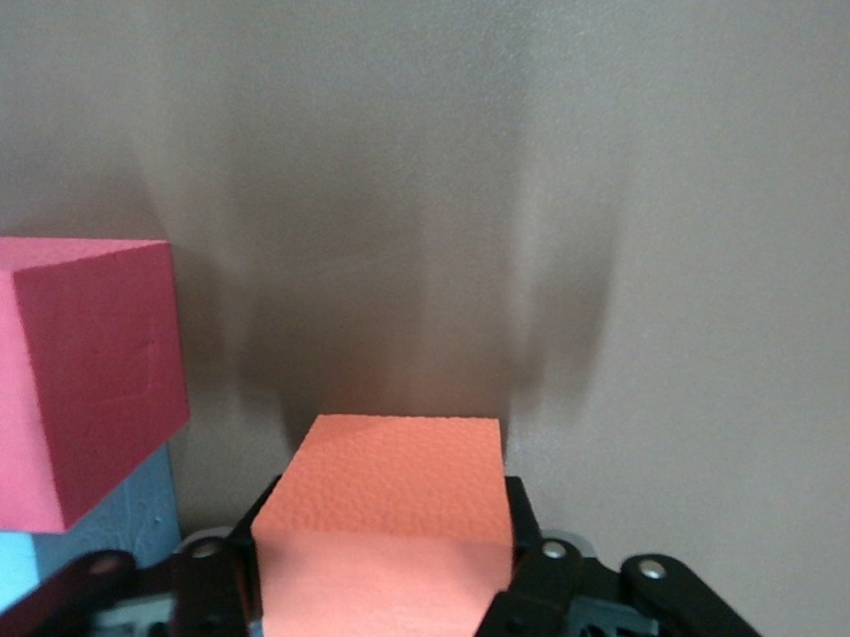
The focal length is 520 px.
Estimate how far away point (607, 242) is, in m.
0.152
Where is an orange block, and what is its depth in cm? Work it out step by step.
Location: (381, 530)
Endpoints: (253, 526), (510, 526)
Size in pixels = 510 - 253 = 257 px
Physical size ≈ 5.9 cm
Distance = focal length × physical size / size in pixels = 520 × 5.9 / 257 = 11.9 cm
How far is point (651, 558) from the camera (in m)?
0.109
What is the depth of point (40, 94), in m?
0.148
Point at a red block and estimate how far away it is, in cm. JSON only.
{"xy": [93, 385], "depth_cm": 12.6}
